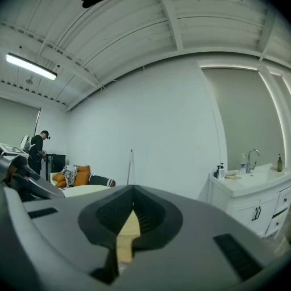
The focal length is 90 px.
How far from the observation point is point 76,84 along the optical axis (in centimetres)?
144.7

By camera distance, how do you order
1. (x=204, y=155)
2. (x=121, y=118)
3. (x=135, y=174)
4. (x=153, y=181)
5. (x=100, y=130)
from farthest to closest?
1. (x=100, y=130)
2. (x=121, y=118)
3. (x=135, y=174)
4. (x=153, y=181)
5. (x=204, y=155)

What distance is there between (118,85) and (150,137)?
1300 millimetres

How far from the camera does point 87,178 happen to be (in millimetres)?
1351

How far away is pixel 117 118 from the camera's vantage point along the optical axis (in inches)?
54.08

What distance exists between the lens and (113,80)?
5.101 feet

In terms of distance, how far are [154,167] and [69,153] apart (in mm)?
2552

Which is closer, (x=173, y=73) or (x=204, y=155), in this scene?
(x=204, y=155)

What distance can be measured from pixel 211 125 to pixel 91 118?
2.166 metres

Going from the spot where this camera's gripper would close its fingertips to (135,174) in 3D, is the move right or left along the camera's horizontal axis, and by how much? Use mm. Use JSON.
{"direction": "left", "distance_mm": 124}

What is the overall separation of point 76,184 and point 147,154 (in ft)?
4.870

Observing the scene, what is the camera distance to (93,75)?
4.358ft

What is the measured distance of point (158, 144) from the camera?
1.087 m

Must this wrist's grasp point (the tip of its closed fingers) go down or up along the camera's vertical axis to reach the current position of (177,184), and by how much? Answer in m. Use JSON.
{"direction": "down", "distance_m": 0.413}

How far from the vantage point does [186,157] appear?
0.950 m

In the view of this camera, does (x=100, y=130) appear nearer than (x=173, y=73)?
No

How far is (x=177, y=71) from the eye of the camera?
1.066 metres

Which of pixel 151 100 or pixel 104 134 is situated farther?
pixel 104 134

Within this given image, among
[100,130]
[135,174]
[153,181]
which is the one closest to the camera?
[153,181]

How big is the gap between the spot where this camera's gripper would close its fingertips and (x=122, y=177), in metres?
1.246

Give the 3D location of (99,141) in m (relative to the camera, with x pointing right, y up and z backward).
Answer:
(-0.862, 0.080, -1.486)

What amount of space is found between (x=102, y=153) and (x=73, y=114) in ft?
6.859

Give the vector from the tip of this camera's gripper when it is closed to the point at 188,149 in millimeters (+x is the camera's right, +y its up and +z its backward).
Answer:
(514, 8, -846)

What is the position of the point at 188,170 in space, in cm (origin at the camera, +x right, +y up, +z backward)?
(49.4, -28.2, -92.8)

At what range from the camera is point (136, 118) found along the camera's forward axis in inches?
48.75

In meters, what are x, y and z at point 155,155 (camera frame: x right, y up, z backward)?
(0.133, -0.125, -1.082)

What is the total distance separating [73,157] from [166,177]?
233.2cm
